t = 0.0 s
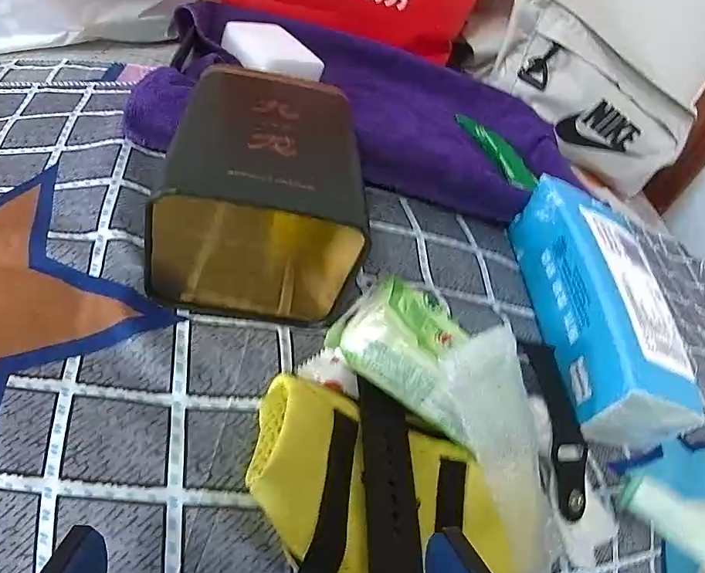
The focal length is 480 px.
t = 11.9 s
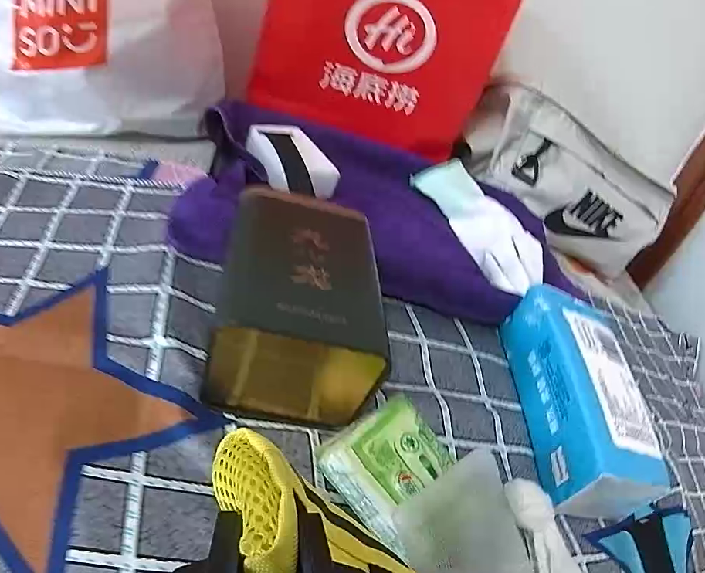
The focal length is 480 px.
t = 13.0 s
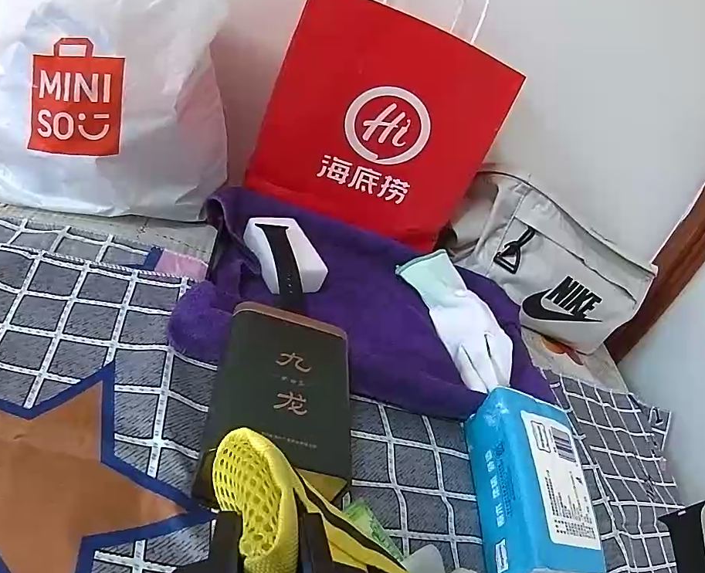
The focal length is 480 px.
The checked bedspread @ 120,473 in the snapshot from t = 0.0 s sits 134 mm from the camera.
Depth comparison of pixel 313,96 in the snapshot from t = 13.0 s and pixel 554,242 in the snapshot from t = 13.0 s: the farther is pixel 554,242 in the snapshot from t = 13.0 s.
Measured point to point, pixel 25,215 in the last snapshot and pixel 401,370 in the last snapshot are 366 mm apart.
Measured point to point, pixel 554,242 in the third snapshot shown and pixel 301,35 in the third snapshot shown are 370 mm apart.
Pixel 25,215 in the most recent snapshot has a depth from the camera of 368 mm.
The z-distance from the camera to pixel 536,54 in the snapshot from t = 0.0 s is 447 mm.
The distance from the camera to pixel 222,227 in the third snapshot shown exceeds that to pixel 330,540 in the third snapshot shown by 322 mm.
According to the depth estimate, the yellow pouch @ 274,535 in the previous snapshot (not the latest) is 94 mm from the camera.
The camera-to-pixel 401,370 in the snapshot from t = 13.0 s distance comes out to 360 mm.
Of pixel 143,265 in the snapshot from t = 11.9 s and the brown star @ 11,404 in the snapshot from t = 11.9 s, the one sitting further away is pixel 143,265 in the snapshot from t = 11.9 s.
